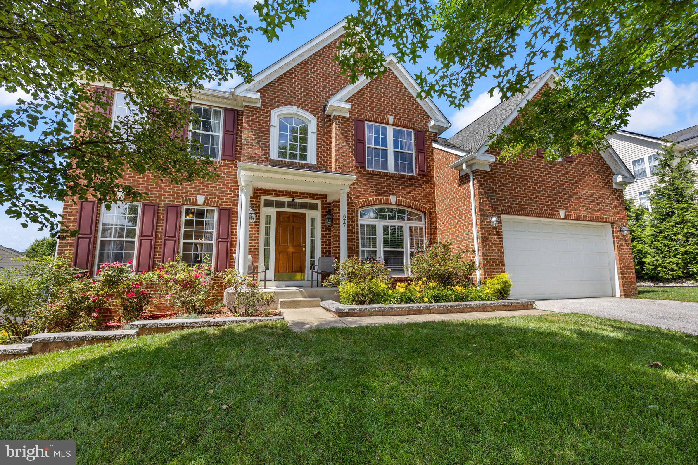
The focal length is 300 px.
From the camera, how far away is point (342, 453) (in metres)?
2.11

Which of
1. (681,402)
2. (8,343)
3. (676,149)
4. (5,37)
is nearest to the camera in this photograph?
(681,402)

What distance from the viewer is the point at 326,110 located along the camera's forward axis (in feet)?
32.4

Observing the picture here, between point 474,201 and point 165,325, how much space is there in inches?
321

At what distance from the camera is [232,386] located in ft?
9.70

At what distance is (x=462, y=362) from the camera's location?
348cm

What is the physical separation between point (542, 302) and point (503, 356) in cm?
613

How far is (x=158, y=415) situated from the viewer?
2529 mm

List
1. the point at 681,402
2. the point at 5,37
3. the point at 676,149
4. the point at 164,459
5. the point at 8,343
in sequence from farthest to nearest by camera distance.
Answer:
the point at 676,149, the point at 8,343, the point at 5,37, the point at 681,402, the point at 164,459

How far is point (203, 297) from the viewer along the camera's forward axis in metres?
6.67

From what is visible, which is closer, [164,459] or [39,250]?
[164,459]

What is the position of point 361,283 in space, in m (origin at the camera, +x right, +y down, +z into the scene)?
(0.32, 1.26, 7.58)

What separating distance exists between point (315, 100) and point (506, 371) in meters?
9.34

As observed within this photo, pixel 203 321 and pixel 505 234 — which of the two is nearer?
pixel 203 321

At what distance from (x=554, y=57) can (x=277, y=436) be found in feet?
17.2

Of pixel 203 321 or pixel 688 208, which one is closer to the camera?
pixel 203 321

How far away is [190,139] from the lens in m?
5.64

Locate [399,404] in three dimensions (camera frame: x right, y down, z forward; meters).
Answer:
(0.44, 1.48, 2.63)

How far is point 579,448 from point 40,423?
4.08 metres

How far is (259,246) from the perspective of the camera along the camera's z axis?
8.84m

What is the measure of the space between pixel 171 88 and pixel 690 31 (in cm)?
789

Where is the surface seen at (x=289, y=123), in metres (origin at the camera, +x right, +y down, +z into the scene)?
(-1.87, -3.46, 9.64)

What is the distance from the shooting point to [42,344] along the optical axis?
463 cm
